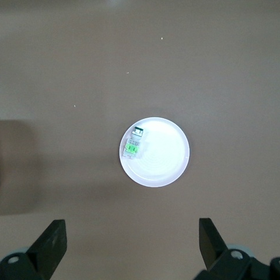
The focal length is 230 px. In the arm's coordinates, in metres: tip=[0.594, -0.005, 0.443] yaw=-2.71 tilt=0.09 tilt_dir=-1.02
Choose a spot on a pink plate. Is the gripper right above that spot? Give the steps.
Pink plate: pixel (164, 160)
Where the gripper would land: (143, 158)
Error right in the picture ≈ 0.054 m
Error up in the picture ≈ -0.007 m
Picture right, in the arm's axes = (cos(yaw), sin(yaw)) = (cos(-2.71), sin(-2.71)) = (-0.908, -0.418)
Picture up, in the arm's axes = (-sin(yaw), cos(yaw)) = (0.418, -0.908)
Move = error right × picture right + error up × picture up = 0.054 × (-0.908, -0.418) + (-0.007) × (0.418, -0.908) = (-0.052, -0.016) m
Target = tip + move = (0.594, -0.005) + (-0.052, -0.016) = (0.542, -0.021) m
Distance to move = √((-0.052)² + (-0.016)²) = 0.054 m
Lined up (within 0.02 m)? 0.054 ≥ 0.02, so no
